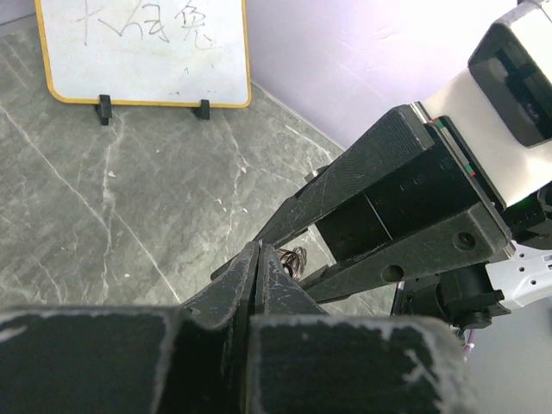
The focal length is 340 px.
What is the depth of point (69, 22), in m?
0.43
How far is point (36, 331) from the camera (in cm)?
3.3
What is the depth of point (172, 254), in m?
0.43
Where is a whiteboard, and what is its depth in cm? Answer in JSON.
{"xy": [141, 52], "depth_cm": 48.3}
